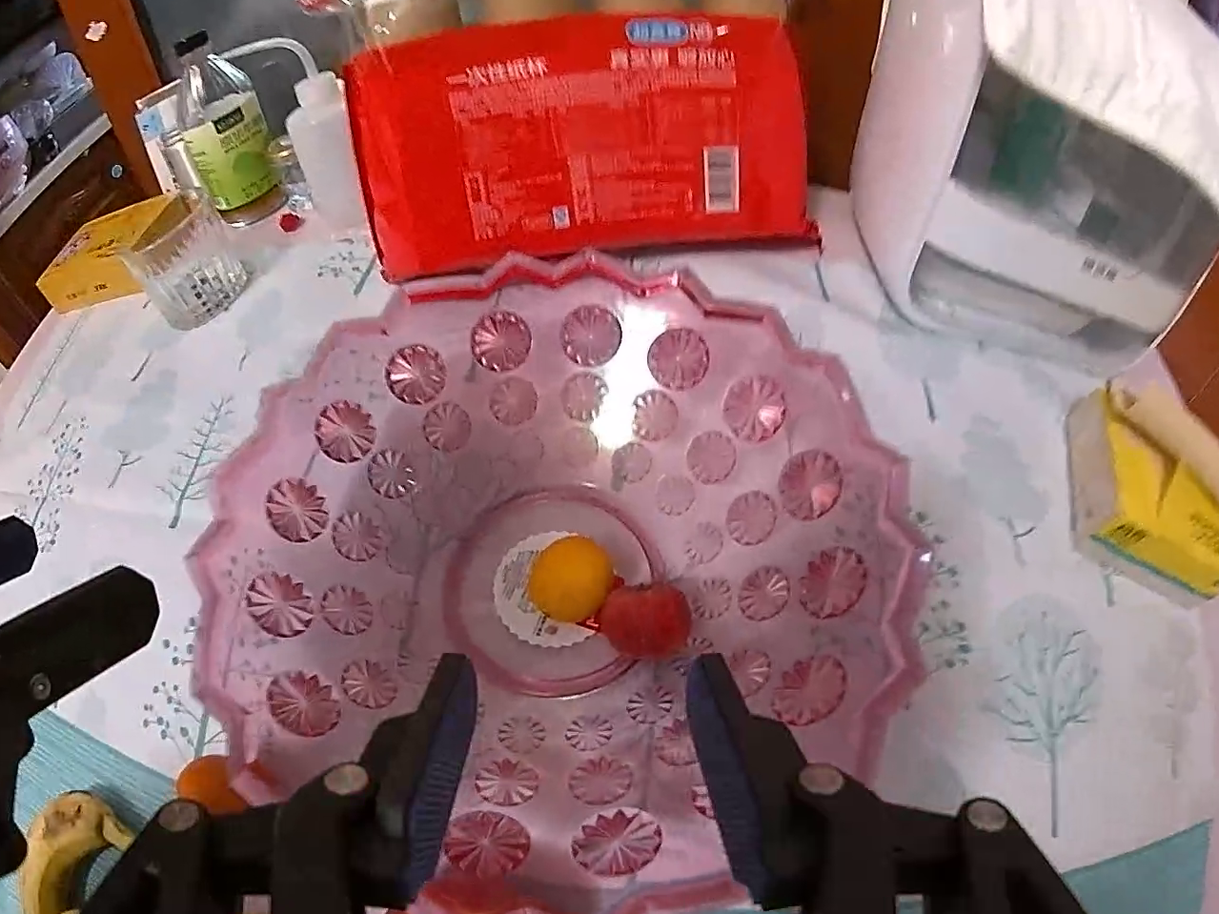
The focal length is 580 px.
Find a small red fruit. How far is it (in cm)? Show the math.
Pixel: (644, 623)
Edges: (599, 620), (691, 620)
Apparent span = 691 - 599 = 92 px
Physical span ~ 3.5 cm
Distance = focal length * physical span / apparent span = 580 * 3.5 / 92 = 22.1 cm
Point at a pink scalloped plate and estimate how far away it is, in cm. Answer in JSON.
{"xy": [528, 404], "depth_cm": 27.7}
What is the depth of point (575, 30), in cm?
23.7
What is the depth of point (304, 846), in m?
0.062
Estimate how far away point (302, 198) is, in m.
0.413
